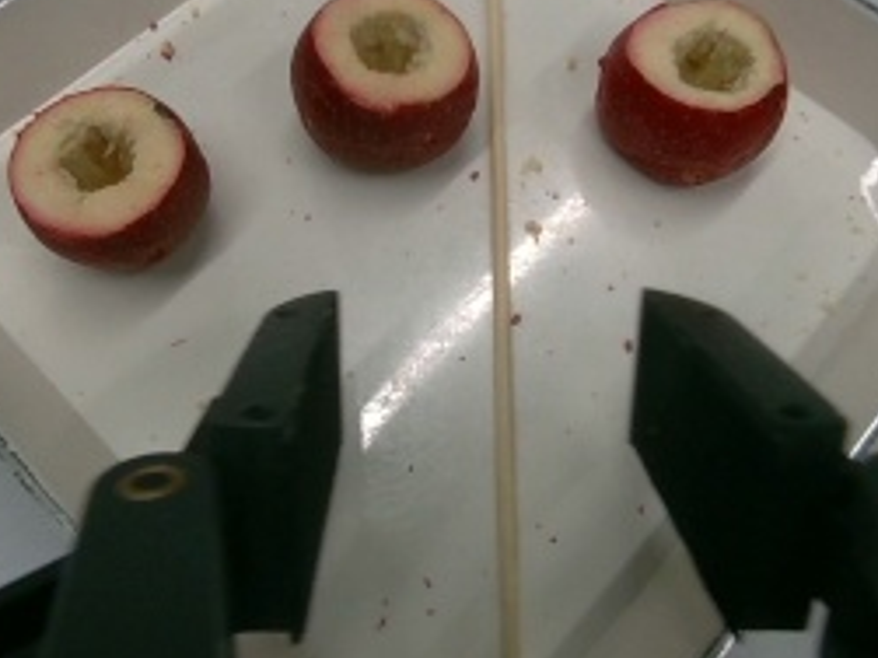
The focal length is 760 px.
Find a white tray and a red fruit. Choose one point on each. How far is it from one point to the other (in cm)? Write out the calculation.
White tray: pixel (844, 246), depth ≈ 13.2 cm
Red fruit: pixel (106, 166), depth ≈ 12.2 cm
Difference across the image ≈ 12.6 cm
Depth difference = 13.2 - 12.2 = 1.0 cm
Total distance = √(difference across the image² + depth difference²) = √(12.6² + 1.0²) = 12.6 cm
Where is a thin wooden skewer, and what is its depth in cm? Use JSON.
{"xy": [505, 414], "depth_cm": 12.0}
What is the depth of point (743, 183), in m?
0.137
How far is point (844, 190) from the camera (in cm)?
13.6
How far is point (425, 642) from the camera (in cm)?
10.8
